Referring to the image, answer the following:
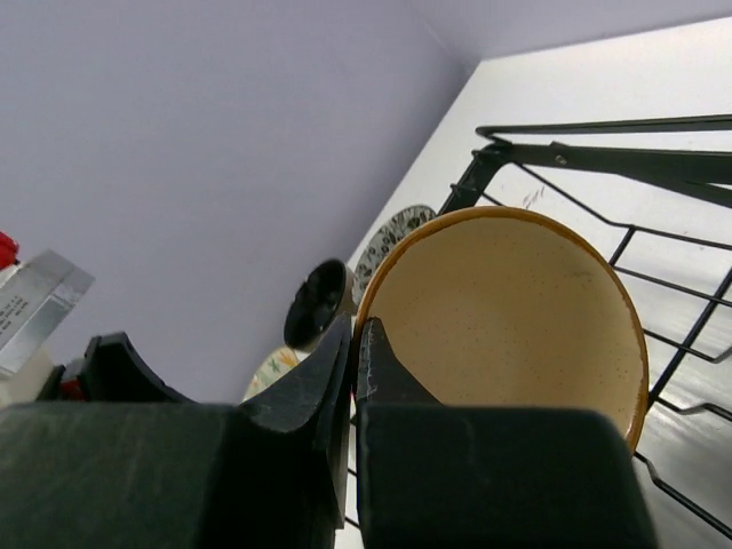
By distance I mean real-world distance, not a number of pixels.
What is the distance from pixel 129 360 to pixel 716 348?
0.314 meters

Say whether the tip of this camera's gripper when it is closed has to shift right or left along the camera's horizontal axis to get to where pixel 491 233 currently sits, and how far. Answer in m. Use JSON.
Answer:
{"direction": "right", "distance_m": 0.043}

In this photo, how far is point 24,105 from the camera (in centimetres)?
47.3

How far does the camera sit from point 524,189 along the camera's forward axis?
411 millimetres

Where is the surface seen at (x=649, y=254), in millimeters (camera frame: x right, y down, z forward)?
(176, -12, 287)

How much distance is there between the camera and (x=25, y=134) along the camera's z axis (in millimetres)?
480

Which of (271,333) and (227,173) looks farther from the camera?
(271,333)

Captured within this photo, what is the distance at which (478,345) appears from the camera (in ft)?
0.487

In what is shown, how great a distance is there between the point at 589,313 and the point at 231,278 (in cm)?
54.1

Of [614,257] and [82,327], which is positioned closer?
[614,257]

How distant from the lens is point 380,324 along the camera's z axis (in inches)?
5.32

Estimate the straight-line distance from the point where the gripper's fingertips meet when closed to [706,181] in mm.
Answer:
134

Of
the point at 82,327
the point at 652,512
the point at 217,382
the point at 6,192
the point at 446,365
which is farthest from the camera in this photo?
the point at 217,382

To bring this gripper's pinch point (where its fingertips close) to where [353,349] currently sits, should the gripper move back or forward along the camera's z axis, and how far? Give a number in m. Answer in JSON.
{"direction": "back", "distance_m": 0.034}

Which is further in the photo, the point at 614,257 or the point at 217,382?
the point at 217,382

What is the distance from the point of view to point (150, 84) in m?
0.512

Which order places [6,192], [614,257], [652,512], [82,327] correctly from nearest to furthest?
[652,512], [614,257], [6,192], [82,327]

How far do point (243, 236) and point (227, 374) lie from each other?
20.8 cm

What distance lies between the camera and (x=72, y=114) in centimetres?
49.3

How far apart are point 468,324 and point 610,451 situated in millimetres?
118

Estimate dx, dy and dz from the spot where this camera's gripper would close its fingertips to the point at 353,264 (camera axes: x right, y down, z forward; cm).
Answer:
(-2.3, -2.9, 45.8)

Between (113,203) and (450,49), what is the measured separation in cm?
48.5

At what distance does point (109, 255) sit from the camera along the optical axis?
1.805ft

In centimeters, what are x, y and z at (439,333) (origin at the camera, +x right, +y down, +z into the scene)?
(2.1, 2.0, 14.7)

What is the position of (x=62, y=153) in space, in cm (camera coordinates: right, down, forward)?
(-35.2, -13.3, 50.0)

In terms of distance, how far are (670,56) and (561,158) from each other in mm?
229

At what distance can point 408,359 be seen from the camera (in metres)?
0.145
